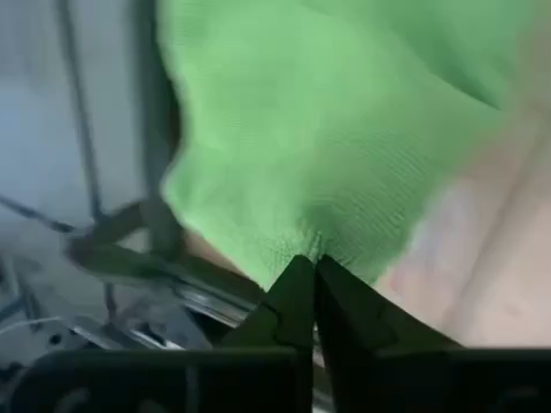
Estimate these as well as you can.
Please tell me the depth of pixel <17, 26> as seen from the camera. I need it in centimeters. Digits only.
147
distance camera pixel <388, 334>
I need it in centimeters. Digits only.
6
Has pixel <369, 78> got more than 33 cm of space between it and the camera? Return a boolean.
false
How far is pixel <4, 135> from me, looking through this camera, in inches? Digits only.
72
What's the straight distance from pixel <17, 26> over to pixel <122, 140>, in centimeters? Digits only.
166
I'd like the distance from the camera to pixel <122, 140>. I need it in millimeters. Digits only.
246
